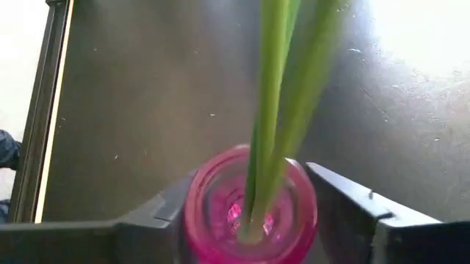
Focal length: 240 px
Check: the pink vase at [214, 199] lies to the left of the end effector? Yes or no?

yes

